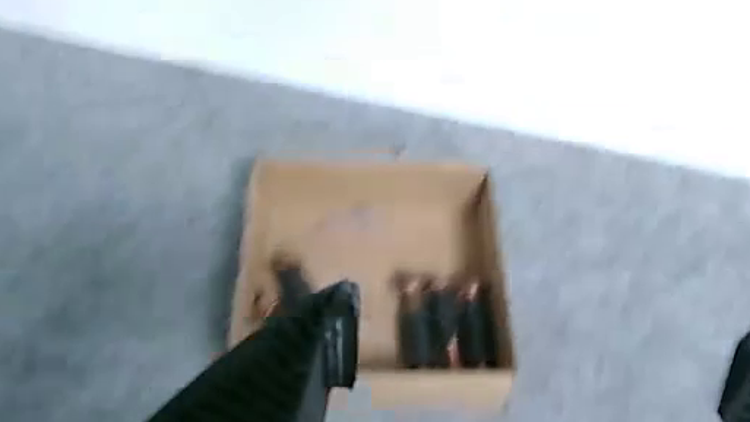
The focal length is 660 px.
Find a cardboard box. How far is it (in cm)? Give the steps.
Position in the image: (360, 221)
Edges: (370, 396), (377, 162)
Apparent span = √((377 − 370)² + (396 − 162)²) = 234 px
Actual span ≈ 15.3 cm
Distance = focal length × actual span / apparent span = 660 × 15.3 / 234 = 43.2 cm
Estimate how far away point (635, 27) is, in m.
0.44
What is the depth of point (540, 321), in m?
0.43
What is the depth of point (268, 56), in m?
0.53
